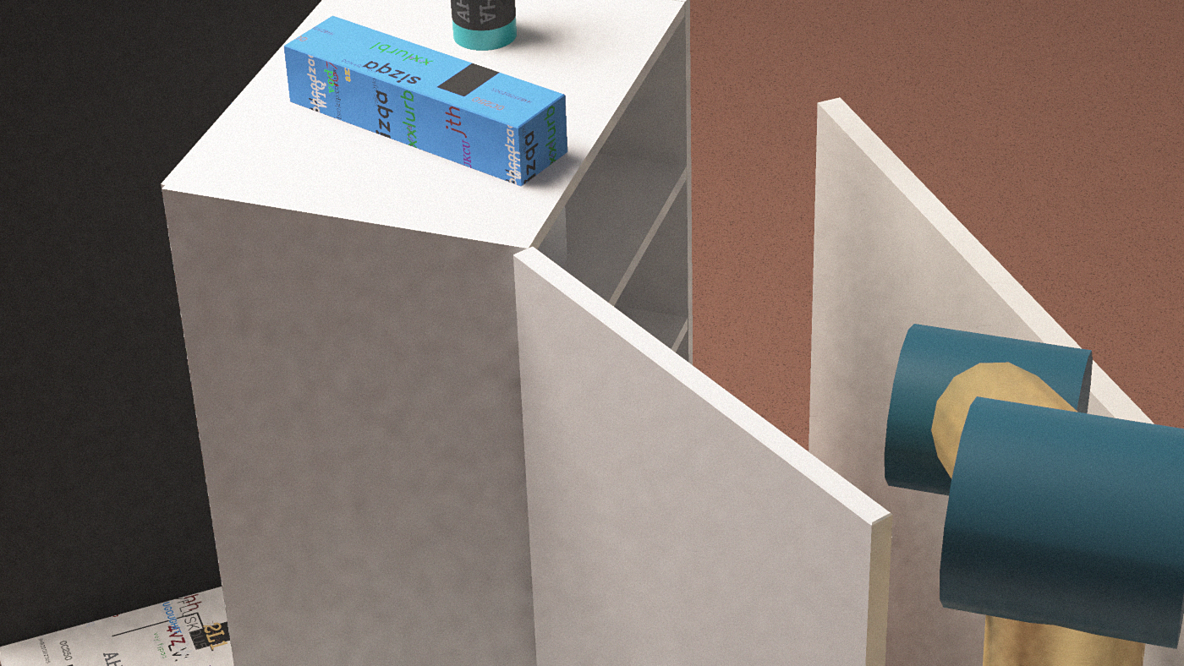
Operator: The spot at (513, 204) closer than the spot at (260, 663)? Write 1 for yes and 0 for no.
Robot: 1
Operator: Depth of the box located at (427, 100) from the viewer?
Robot: 5.0 ft
Operator: Find the depth of the spot at (1076, 590).
Robot: 3.7 ft
Operator: how far between the spot at (235, 661) and the box located at (427, 100)
Robot: 1.5 ft
